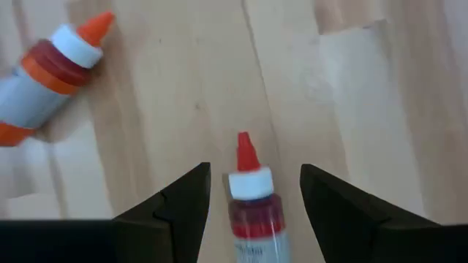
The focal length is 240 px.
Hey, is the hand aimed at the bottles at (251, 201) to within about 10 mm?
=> no
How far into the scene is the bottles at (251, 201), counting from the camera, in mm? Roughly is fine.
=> 142
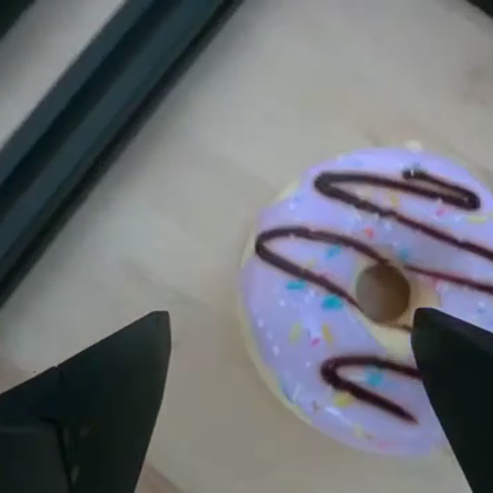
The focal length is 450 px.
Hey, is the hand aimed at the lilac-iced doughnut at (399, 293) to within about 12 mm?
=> no
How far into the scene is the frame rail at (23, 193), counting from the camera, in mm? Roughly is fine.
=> 122
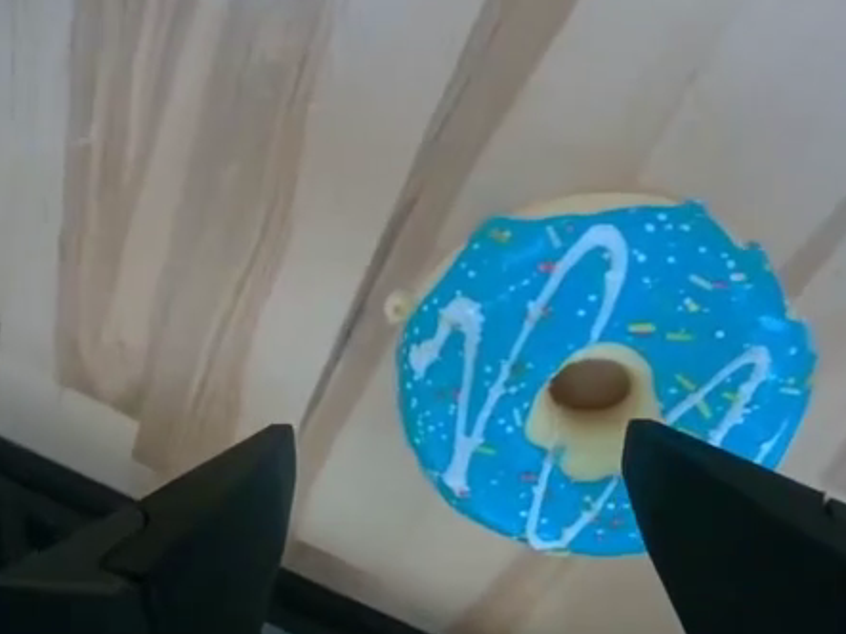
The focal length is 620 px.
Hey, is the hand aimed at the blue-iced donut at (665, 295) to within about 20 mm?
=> no
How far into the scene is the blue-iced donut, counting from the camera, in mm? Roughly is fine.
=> 108
